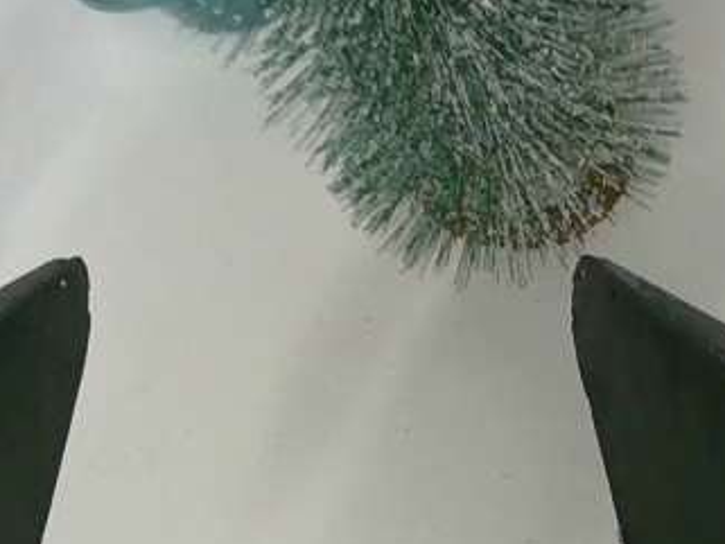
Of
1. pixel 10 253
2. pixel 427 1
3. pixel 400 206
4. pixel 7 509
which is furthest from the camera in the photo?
pixel 10 253

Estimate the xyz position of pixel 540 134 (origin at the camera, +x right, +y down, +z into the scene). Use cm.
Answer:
(5.8, -4.5, 28.8)

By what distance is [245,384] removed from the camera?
0.409m

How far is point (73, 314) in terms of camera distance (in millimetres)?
142

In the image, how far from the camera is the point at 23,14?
546 mm

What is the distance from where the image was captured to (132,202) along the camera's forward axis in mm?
466

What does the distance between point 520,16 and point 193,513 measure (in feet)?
0.858

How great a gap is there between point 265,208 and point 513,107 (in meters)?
0.184

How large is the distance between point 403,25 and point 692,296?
17.1 centimetres

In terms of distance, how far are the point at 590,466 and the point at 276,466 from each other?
0.132 metres

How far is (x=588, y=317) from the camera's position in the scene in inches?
5.68

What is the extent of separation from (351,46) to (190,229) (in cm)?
21.2

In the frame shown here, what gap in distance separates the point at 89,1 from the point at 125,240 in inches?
4.86

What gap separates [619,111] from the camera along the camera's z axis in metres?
0.294

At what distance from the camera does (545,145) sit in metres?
0.292

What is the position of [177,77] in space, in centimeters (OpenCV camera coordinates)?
(-10.3, -10.8, 48.1)

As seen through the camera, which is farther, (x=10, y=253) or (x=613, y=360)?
(x=10, y=253)

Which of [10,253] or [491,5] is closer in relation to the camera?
[491,5]

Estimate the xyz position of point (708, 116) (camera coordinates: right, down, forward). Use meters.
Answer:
(0.144, -0.065, 0.367)

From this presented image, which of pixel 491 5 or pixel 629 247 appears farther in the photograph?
pixel 629 247

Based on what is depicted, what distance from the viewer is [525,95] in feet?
0.903

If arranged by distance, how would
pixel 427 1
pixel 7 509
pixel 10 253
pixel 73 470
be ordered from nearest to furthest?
pixel 7 509 → pixel 427 1 → pixel 73 470 → pixel 10 253

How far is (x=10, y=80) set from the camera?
53.1 centimetres
